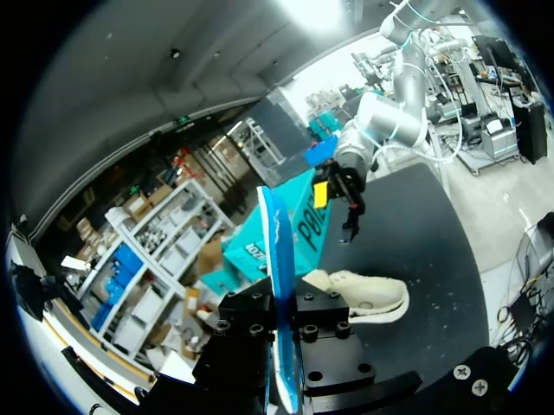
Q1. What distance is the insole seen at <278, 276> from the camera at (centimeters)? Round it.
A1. The camera is 9 cm from the insole seen at <278, 276>.

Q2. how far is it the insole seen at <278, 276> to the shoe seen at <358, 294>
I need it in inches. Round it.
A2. They're about 12 in apart.

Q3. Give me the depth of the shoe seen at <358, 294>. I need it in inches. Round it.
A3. Approximately 13 in.

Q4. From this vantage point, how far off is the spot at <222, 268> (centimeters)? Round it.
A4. It's about 157 cm away.

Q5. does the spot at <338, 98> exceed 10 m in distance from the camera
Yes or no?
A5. no

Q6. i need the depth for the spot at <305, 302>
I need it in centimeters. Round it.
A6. I'd say 8 cm.

